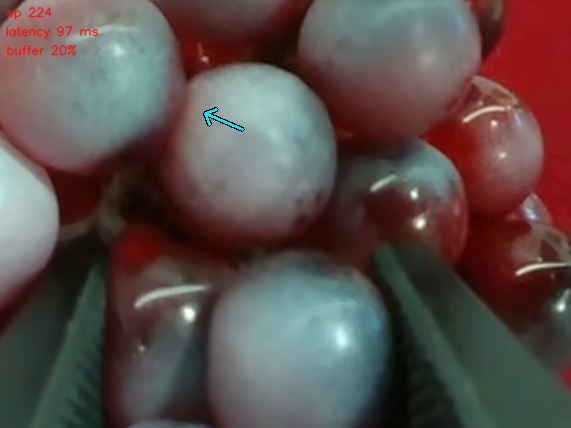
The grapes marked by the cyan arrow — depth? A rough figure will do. The distance between the lens and the grapes marked by the cyan arrow is 110 millimeters.
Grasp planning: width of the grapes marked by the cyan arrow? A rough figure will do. The grapes marked by the cyan arrow measures 16 millimeters across.
